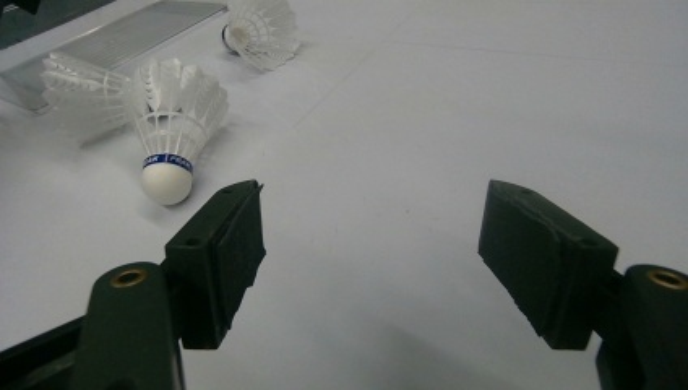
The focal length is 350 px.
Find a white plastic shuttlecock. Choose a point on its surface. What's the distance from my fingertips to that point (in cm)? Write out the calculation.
Where the fingertips would meet: pixel (370, 222), depth ≈ 11.2 cm
White plastic shuttlecock: pixel (86, 93), depth ≈ 23.5 cm
Forward = object depth - fingertip depth = 23.5 - 11.2 = 12.3 cm
Right of the fingertips ≈ -18.1 cm
Down from the fingertips ≈ -7.7 cm
Distance = √(forward² + right² + down²) = √(12.3² + (-18.1)² + (-7.7)²) = 23.2 cm
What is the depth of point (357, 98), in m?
0.250
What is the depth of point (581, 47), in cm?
25.8
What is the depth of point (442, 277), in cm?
14.5
